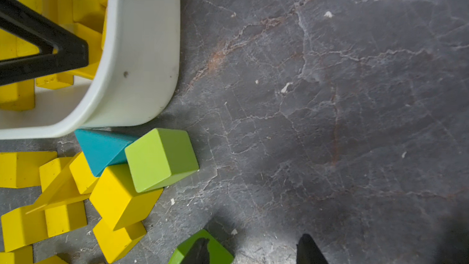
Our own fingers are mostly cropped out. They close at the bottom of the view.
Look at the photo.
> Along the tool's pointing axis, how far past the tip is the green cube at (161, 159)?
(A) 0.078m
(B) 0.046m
B
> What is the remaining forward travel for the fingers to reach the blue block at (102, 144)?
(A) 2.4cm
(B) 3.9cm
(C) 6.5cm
C
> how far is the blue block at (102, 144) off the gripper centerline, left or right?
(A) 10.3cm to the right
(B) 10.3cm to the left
B
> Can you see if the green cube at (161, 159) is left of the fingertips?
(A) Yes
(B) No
A
